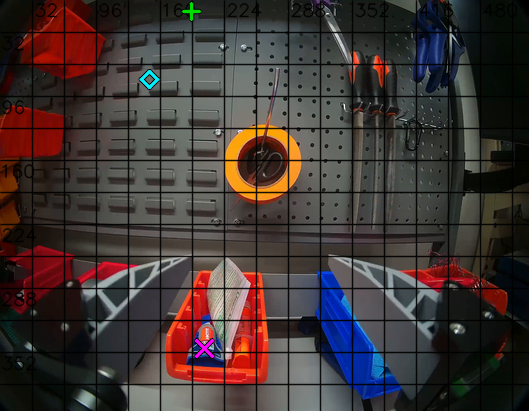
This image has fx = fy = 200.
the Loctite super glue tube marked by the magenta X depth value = 0.20 m
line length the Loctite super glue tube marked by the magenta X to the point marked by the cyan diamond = 0.41 m
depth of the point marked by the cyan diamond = 0.31 m
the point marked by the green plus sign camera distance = 0.30 m
